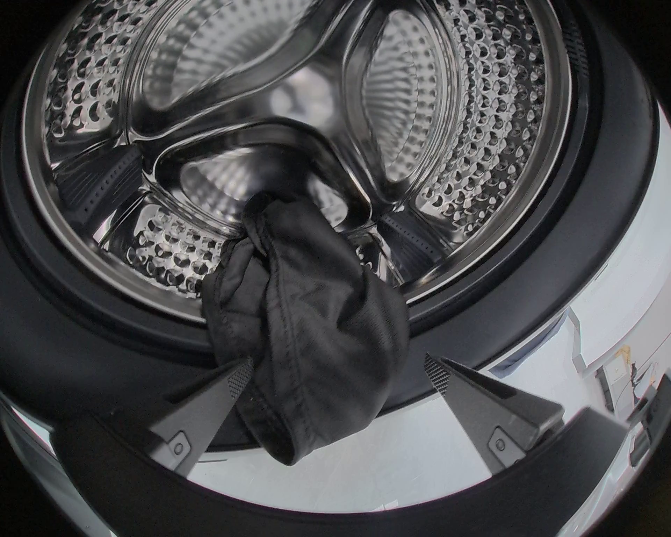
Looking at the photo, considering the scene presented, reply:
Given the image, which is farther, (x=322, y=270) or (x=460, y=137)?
(x=460, y=137)

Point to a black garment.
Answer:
(308, 329)

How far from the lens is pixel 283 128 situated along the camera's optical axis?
0.187 meters

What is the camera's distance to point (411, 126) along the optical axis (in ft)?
0.796

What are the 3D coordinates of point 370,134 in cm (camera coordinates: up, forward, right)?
(19.0, 21.9, 5.0)

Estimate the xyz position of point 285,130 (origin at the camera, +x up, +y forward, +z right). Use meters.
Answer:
(0.172, 0.190, -0.062)

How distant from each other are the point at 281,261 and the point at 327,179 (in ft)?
0.584

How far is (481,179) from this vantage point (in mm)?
210

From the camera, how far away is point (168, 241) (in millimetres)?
175

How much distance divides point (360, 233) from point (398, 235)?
0.102 m

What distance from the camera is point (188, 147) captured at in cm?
17.4

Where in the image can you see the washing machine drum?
(420, 106)

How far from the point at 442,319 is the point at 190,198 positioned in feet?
1.153

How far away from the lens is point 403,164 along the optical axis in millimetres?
294

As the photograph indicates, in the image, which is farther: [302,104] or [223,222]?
[223,222]

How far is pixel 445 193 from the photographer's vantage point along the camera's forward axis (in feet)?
0.886

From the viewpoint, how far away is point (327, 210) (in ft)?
1.075

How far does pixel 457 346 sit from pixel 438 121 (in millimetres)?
351

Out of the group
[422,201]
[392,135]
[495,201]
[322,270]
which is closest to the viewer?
[322,270]
